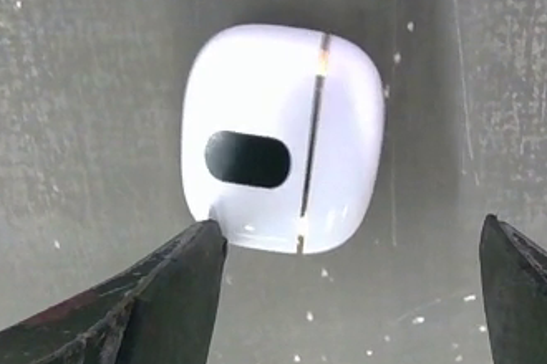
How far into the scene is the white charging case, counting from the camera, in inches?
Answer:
5.5 inches.
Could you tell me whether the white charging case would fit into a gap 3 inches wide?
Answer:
Yes.
